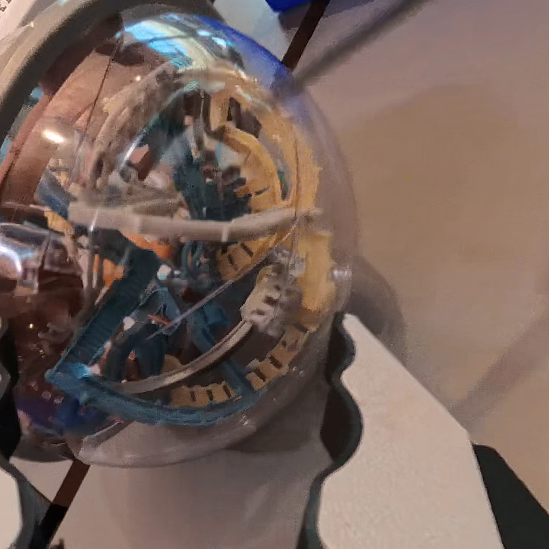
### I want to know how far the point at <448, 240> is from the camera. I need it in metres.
around 0.287m

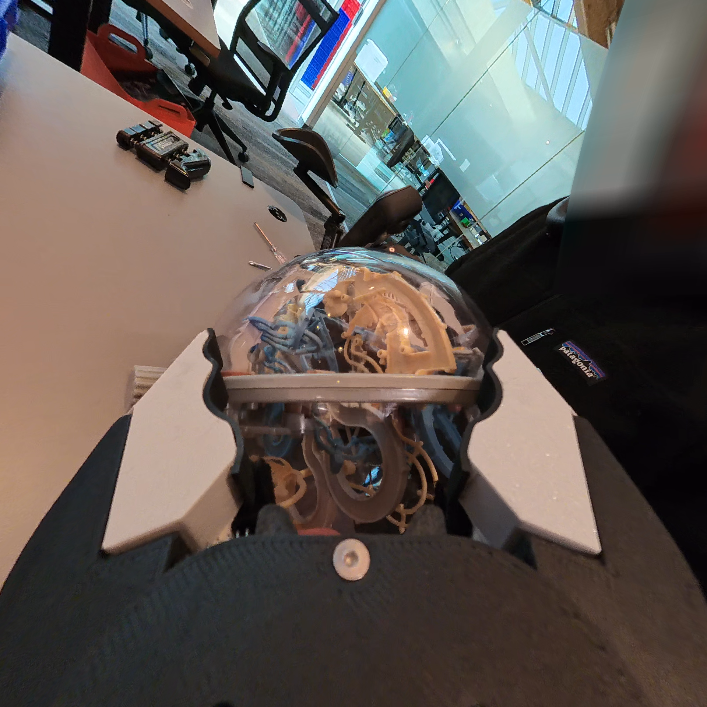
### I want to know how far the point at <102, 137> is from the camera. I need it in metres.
around 0.318m

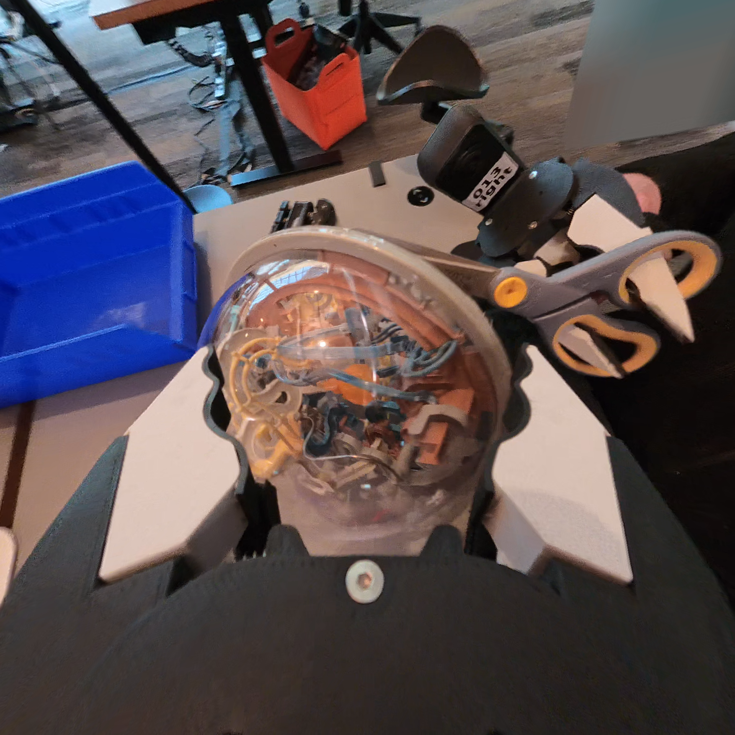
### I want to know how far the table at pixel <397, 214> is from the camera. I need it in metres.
around 0.397m

